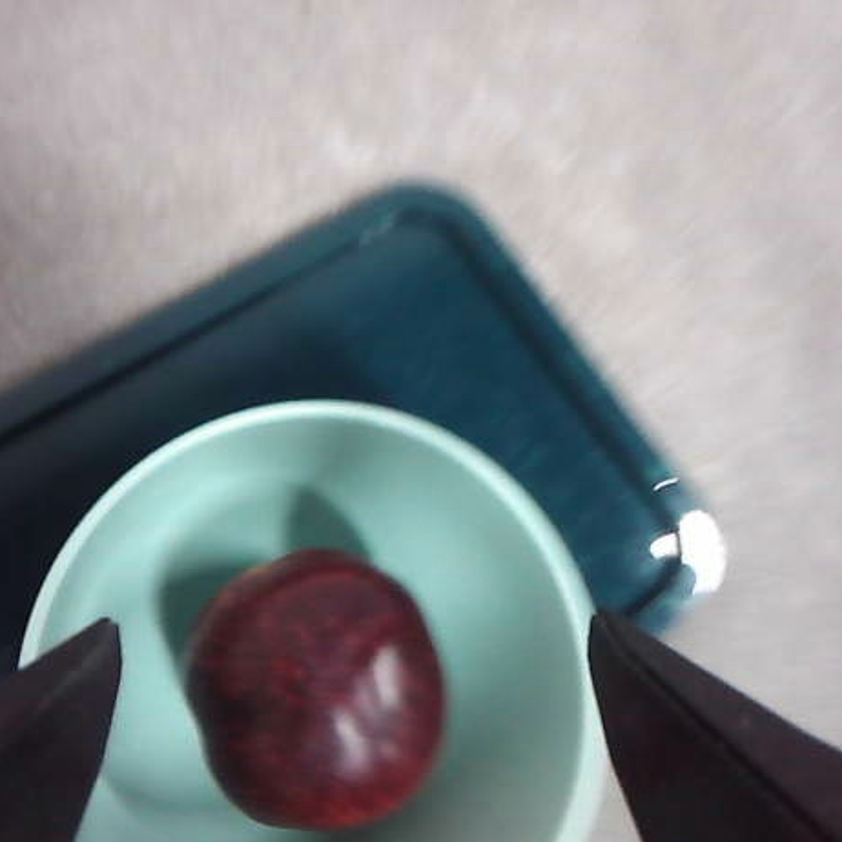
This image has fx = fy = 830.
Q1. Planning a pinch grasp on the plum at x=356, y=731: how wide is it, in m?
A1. 0.053m

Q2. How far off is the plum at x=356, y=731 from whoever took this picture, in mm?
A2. 166mm

